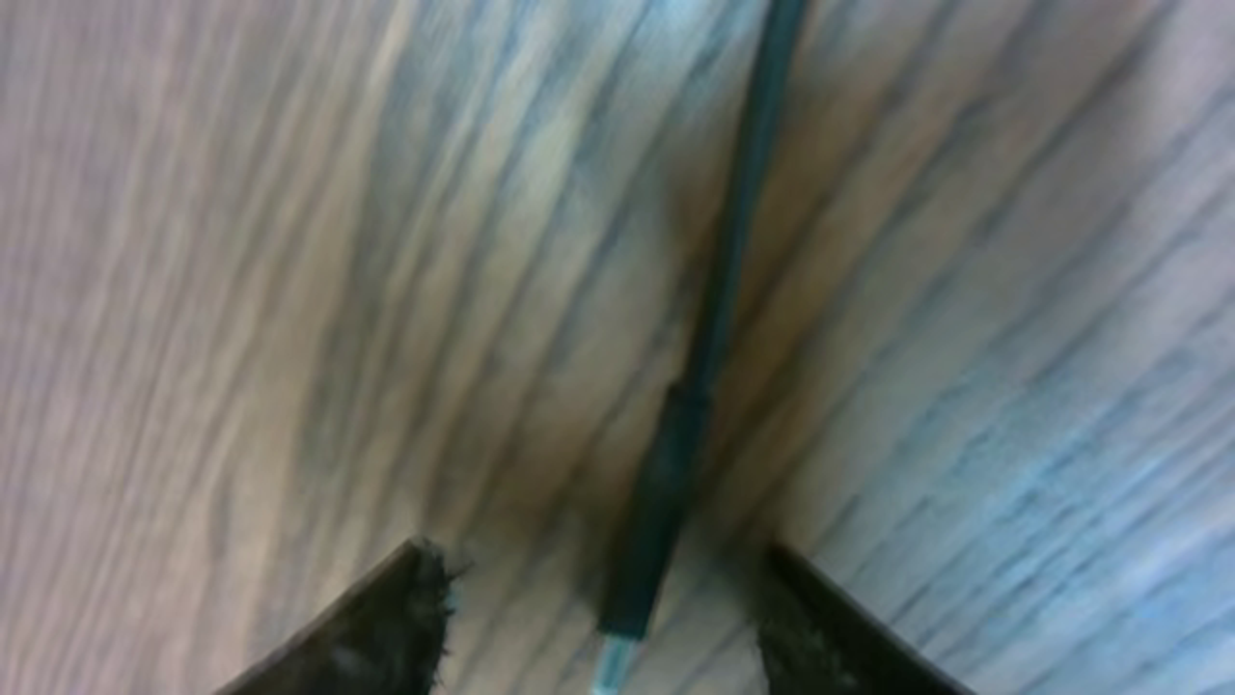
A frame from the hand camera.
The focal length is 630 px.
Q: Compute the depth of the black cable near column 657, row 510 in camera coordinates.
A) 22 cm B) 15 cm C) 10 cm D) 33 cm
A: C
